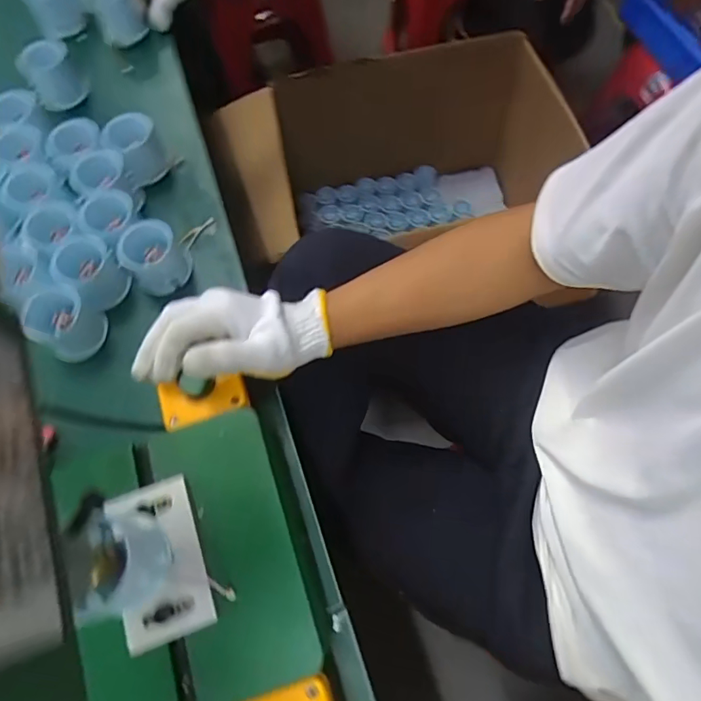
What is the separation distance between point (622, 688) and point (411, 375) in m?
0.351

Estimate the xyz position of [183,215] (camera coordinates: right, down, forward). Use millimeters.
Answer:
(-184, -148, 535)

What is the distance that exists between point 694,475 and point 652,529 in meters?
0.064

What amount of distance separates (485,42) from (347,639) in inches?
47.23

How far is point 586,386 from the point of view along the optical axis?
1.620 feet

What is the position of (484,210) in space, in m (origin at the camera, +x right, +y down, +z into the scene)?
(0.374, -0.390, 1.355)

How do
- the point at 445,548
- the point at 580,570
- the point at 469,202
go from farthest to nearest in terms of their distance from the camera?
the point at 469,202 → the point at 445,548 → the point at 580,570

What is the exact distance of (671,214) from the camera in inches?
11.12

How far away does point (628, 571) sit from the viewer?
0.366m

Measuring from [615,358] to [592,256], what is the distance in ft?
0.569

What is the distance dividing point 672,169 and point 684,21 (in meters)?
1.082

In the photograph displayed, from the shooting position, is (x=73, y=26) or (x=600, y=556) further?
(x=73, y=26)

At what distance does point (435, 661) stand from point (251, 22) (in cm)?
165.6

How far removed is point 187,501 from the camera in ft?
1.157

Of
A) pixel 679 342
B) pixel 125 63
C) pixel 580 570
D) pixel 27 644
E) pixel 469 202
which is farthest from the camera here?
pixel 469 202

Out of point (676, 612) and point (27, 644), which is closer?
point (27, 644)

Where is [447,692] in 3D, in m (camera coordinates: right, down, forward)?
(0.208, 0.736, 1.045)

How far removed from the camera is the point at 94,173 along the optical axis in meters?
0.518

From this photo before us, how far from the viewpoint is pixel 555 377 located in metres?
0.503

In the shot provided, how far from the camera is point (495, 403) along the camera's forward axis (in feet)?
1.829

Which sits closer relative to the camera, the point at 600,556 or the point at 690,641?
the point at 690,641

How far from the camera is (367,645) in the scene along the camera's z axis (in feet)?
3.612

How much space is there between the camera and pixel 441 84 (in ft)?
4.006
